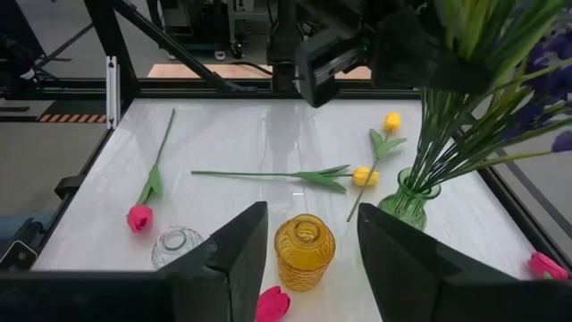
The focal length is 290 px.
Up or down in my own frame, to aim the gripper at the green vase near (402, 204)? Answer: down
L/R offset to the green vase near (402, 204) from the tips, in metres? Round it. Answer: 0.12 metres right
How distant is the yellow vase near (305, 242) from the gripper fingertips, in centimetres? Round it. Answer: 22 centimetres
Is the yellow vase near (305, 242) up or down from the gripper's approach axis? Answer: down
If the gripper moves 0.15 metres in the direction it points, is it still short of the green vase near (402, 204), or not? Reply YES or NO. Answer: YES
